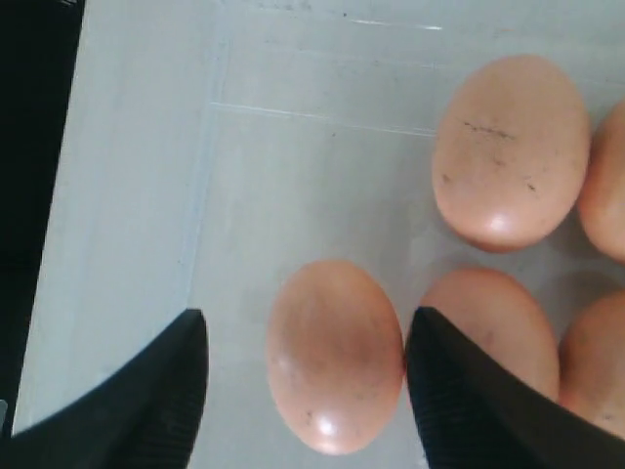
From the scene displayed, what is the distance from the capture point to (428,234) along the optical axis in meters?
0.17

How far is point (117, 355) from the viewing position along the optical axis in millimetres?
194

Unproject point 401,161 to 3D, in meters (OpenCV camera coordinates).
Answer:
(0.033, -0.020, 0.176)

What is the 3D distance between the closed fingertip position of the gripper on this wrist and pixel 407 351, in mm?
26

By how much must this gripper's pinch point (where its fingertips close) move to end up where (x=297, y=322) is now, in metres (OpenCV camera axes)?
(-0.003, -0.001, 0.017)

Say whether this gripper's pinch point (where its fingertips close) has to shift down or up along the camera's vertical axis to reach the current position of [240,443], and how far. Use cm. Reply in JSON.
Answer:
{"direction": "down", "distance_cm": 5.4}

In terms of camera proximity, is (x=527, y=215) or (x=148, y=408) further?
(x=527, y=215)

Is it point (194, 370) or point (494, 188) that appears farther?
point (494, 188)

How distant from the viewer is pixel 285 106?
0.605ft

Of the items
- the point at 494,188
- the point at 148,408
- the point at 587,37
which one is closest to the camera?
the point at 148,408

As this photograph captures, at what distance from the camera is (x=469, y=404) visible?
3.34 inches

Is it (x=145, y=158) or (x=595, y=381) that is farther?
(x=145, y=158)

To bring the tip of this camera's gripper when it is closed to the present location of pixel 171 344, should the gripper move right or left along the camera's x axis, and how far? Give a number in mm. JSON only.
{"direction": "left", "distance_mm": 27}

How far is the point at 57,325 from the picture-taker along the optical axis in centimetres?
19.8

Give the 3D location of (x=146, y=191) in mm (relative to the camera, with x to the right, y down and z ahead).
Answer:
(-66, -10, 193)

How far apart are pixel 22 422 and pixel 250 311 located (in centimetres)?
11.1

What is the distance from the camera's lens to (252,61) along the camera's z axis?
188 mm

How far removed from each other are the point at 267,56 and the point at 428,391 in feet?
0.45

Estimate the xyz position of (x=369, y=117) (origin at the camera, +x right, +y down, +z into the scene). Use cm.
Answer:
(2.2, -3.6, 17.9)

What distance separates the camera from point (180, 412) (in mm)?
99

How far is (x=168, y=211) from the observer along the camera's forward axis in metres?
0.19

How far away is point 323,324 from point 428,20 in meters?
0.12

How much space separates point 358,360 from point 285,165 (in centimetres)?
8.2

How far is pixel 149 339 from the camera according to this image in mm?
192

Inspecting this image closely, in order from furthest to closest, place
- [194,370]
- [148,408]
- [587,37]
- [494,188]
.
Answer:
1. [587,37]
2. [494,188]
3. [194,370]
4. [148,408]

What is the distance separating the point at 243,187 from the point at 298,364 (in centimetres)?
7.8

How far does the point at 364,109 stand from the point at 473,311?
0.08 meters
